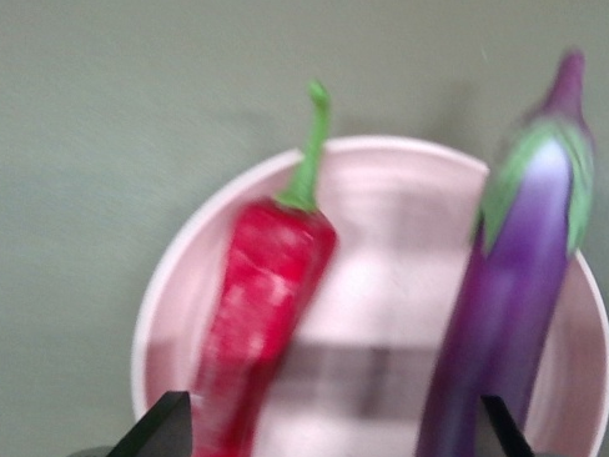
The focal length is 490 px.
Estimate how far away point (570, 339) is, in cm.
21.3
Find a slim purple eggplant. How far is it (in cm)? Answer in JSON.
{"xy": [537, 197], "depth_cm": 14.1}
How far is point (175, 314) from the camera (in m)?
0.204
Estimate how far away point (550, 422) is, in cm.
22.0
